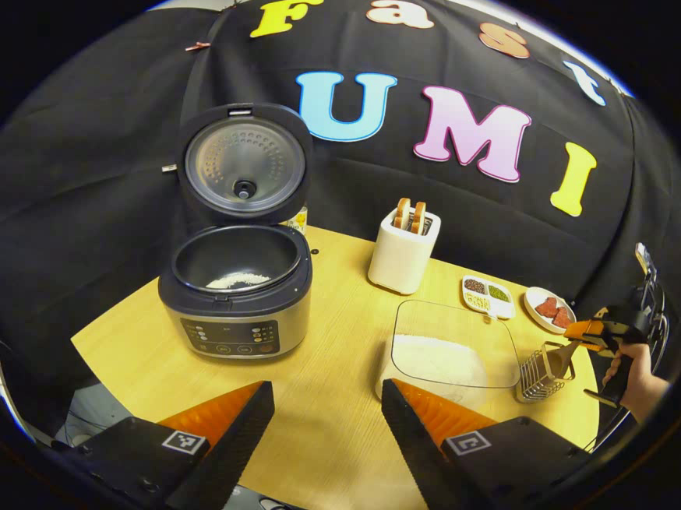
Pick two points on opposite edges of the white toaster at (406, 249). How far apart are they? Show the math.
Real size ≈ 11.9 cm
Opposite edges: (376, 239), (429, 257)
Size in the image = √((429 − 376)² + (257 − 239)²) = 56 px
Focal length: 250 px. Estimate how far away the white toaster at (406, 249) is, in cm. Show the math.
Depth = focal length × real size ÷ size in the image = 250 × 11.9 ÷ 56 = 53.1 cm
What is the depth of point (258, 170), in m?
0.38
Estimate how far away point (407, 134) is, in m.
0.61
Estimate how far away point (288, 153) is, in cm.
35.2
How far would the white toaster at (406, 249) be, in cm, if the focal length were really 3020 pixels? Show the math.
Depth = focal length × real size ÷ size in the image = 3020 × 11.9 ÷ 56 = 641.8 cm
